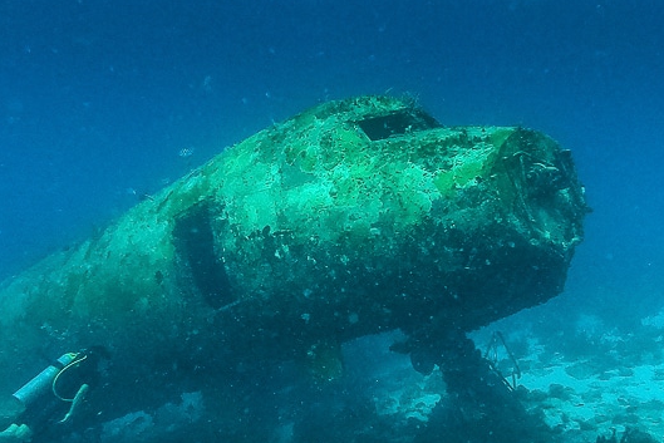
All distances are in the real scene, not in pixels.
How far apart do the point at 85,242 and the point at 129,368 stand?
10.1ft

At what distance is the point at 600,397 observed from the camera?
41.0 feet

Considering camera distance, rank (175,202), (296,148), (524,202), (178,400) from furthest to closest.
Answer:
(178,400) > (175,202) > (296,148) > (524,202)

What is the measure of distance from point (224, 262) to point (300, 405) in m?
6.29

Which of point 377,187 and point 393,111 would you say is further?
point 393,111

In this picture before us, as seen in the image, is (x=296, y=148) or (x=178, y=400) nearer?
(x=296, y=148)

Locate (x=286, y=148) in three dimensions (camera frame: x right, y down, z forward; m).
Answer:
(-0.58, -0.95, 6.56)

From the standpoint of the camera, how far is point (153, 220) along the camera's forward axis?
7.98 metres

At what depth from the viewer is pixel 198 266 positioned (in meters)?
7.25

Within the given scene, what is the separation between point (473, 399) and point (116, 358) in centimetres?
638

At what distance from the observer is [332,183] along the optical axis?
5.85 meters

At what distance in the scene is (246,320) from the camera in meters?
6.70

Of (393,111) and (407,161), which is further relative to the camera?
(393,111)

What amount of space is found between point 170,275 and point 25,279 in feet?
17.6

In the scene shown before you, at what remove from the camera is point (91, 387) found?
8.12m

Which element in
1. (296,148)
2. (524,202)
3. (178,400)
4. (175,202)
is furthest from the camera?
(178,400)

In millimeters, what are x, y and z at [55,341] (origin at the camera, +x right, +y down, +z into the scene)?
(-5153, 2308, 9063)

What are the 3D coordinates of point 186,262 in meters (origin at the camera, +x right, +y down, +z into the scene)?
(-2.19, 0.66, 7.33)

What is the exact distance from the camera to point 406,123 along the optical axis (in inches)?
265

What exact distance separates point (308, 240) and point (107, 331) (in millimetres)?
4539

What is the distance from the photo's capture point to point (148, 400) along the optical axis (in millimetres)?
9159

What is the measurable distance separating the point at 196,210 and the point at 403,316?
11.4ft

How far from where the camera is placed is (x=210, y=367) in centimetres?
784
